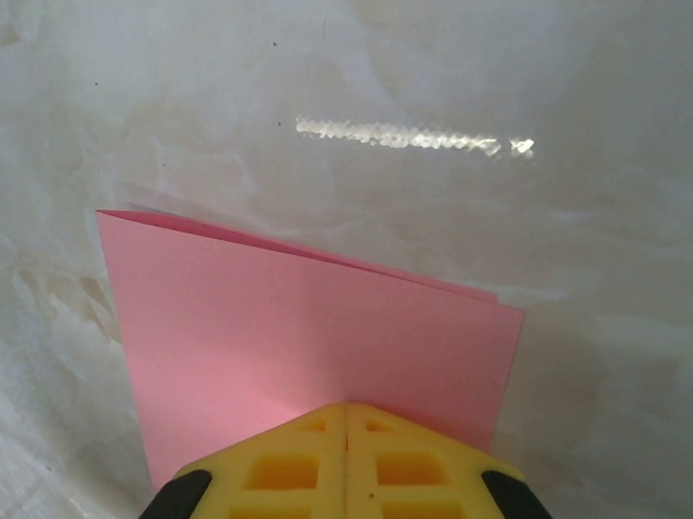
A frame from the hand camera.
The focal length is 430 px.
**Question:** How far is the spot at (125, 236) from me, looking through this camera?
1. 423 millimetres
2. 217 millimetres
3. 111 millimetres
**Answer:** 3. 111 millimetres

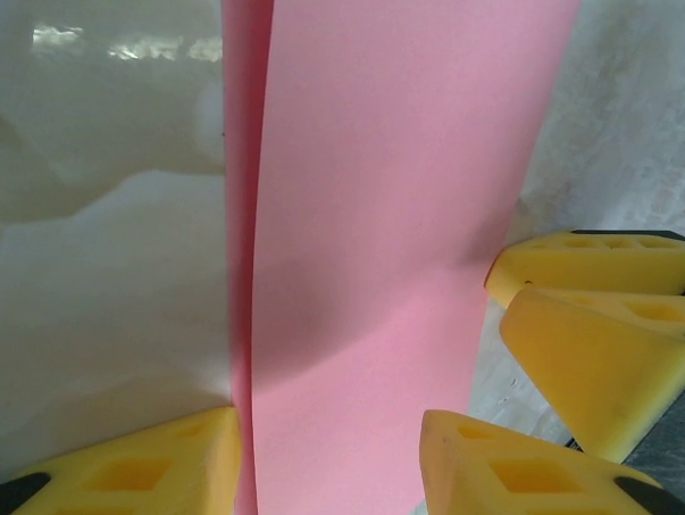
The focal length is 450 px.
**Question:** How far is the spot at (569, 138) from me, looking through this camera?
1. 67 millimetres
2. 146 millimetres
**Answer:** 2. 146 millimetres

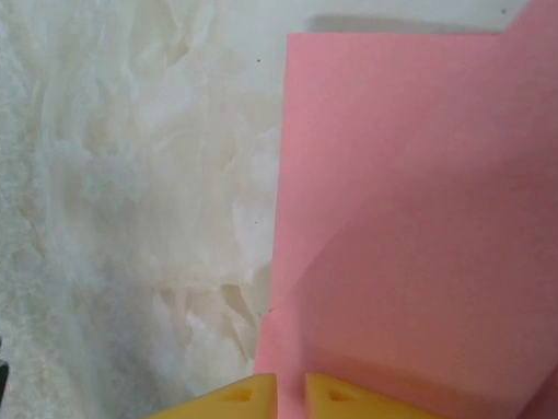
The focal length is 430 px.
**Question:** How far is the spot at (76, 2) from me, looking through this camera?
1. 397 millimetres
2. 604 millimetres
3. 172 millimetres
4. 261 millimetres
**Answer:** 3. 172 millimetres

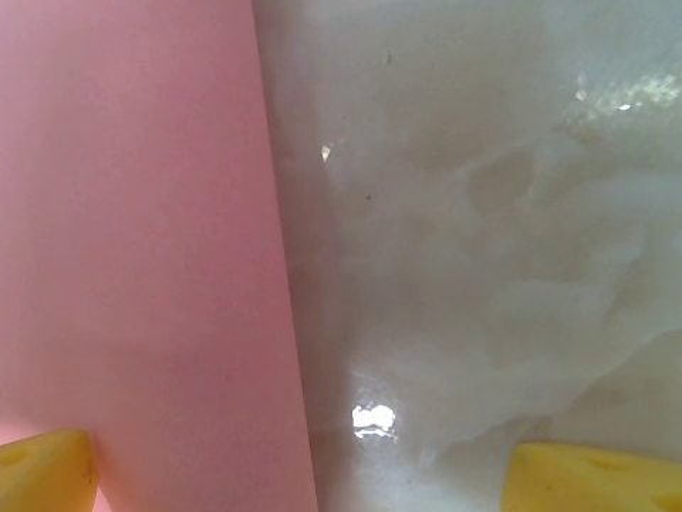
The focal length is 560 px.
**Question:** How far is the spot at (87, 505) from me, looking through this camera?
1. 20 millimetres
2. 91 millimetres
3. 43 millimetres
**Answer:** 2. 91 millimetres

